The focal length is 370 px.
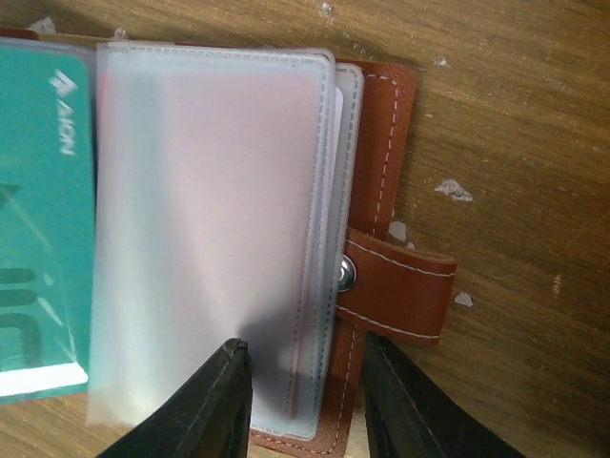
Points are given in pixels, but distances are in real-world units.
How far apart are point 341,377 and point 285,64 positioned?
0.075 meters

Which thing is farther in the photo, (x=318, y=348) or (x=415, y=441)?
(x=318, y=348)

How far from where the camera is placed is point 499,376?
0.092 meters

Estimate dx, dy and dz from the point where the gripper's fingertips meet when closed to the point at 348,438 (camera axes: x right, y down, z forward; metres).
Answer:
(0.011, 0.024, 0.006)

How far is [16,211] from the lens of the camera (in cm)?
8.6

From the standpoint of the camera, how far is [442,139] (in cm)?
8.7

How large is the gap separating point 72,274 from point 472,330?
10.0cm

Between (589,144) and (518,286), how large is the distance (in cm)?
3.5

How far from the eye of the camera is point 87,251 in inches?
3.62

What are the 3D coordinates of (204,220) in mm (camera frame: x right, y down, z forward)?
(-24, -2, 86)

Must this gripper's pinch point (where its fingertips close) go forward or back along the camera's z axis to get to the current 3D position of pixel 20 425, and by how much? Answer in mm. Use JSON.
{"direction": "forward", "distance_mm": 30}

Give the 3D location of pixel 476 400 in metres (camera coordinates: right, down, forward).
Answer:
(0.043, 0.043, 0.094)

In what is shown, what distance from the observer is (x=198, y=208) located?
3.38 inches

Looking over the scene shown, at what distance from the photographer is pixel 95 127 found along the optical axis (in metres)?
0.088

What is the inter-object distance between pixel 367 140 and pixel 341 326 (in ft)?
0.145

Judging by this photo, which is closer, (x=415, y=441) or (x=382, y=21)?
(x=415, y=441)

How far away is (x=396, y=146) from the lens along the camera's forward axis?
0.085 metres

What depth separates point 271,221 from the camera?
0.083 metres

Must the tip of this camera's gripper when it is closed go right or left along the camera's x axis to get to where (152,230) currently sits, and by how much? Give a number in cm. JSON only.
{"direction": "left", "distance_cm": 3.7}

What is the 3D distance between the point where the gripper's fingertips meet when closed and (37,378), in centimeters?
7.1

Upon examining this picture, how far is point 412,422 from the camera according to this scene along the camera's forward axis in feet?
0.201

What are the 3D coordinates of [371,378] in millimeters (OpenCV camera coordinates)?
(16, 35, 89)

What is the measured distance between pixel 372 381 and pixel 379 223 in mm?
38
